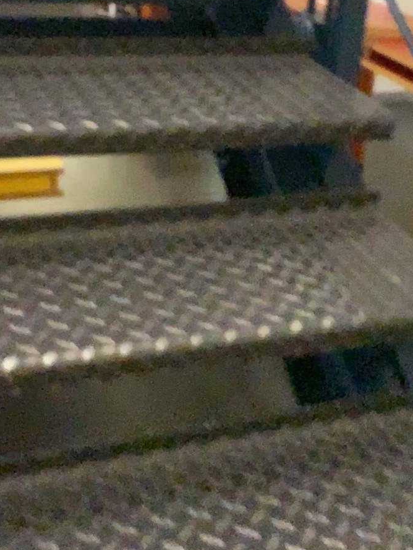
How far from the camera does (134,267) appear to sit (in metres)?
1.34

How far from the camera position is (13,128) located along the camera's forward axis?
137 cm

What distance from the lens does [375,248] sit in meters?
1.48

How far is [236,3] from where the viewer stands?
70.5 inches

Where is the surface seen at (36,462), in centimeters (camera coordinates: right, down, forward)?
(-20, 22, 122)

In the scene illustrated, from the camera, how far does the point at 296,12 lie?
1.84 meters

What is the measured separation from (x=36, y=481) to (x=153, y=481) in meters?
0.14

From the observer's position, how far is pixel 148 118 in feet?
4.61

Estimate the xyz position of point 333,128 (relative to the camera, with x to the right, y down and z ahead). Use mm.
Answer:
(193, -222, 1502)

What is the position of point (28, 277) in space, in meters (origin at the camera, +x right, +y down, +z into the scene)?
(-0.23, 0.00, 1.30)

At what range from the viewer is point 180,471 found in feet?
4.13

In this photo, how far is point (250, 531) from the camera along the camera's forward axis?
1.16 m

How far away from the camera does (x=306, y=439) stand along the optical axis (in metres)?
1.34
